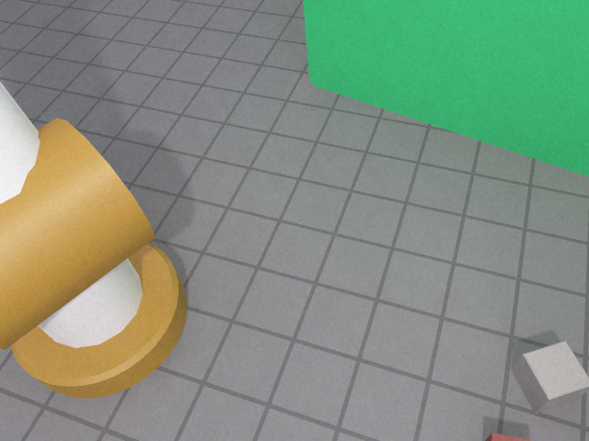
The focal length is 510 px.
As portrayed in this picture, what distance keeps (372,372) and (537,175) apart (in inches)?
10.32

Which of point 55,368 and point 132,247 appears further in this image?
point 55,368

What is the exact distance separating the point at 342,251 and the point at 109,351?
0.208 meters

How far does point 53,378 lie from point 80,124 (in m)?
0.322

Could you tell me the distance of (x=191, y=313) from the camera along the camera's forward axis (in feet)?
1.432

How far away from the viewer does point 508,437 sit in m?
0.327

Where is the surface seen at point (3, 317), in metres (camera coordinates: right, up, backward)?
(-0.162, -0.054, -0.292)

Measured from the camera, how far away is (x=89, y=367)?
378 millimetres

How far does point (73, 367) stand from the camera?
0.379 meters

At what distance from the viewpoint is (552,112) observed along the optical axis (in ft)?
1.506

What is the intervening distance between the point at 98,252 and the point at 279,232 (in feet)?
0.638

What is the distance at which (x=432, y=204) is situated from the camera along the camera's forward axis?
48.4 cm

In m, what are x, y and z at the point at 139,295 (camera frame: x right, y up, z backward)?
(-0.121, -0.059, -0.406)

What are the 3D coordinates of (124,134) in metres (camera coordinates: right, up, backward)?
(-0.189, 0.096, -0.579)

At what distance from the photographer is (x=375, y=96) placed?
1.847 ft

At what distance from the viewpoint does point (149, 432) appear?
0.381 metres

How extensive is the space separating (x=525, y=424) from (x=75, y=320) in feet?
1.063

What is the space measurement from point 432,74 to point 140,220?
1.066ft

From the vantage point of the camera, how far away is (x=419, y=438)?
1.182ft
